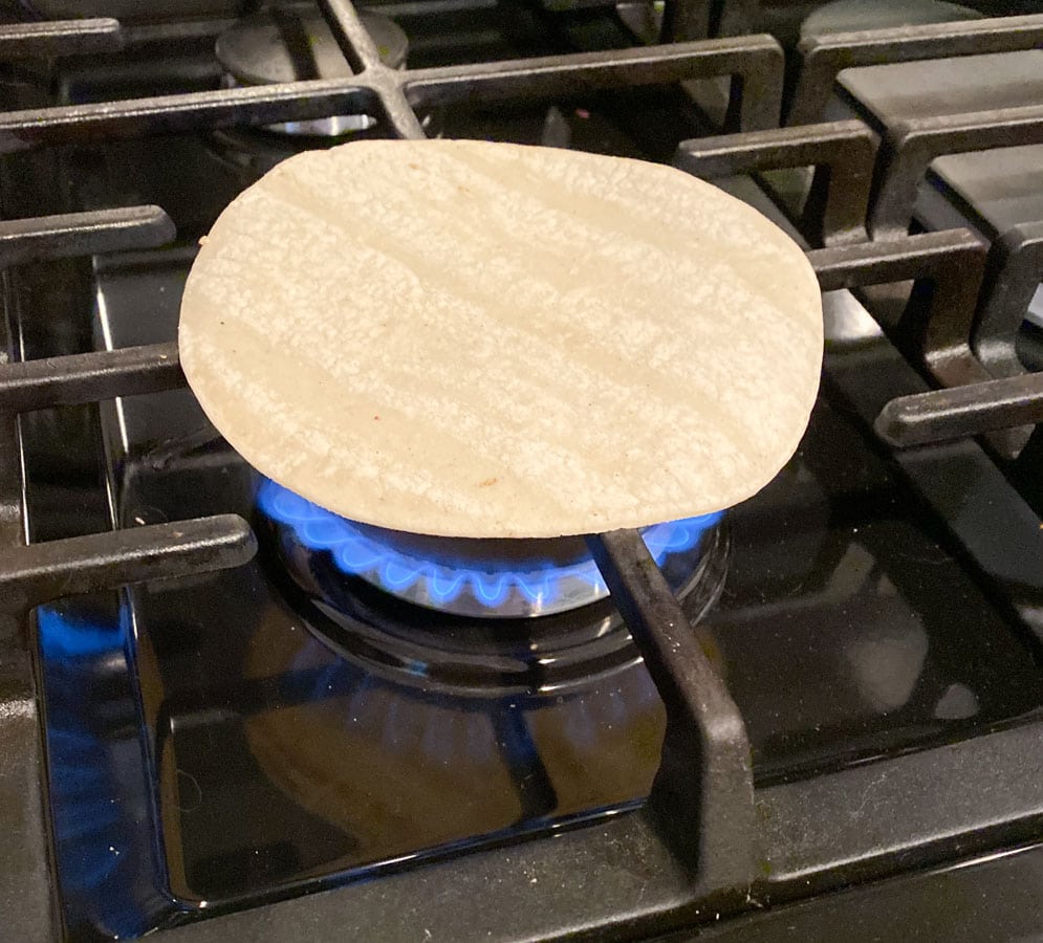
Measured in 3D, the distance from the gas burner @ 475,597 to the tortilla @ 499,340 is 6.3 centimetres.
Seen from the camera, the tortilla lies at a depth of 39.5 centimetres.
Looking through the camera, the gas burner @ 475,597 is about 39.0 centimetres away.
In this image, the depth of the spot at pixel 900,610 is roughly 40.8 centimetres.
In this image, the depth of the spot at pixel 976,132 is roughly 44.8 centimetres.
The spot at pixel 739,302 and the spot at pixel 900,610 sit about 8.8 centimetres from each other.
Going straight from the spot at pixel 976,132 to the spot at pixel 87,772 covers 29.0 centimetres.
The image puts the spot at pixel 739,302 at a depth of 40.5 centimetres.
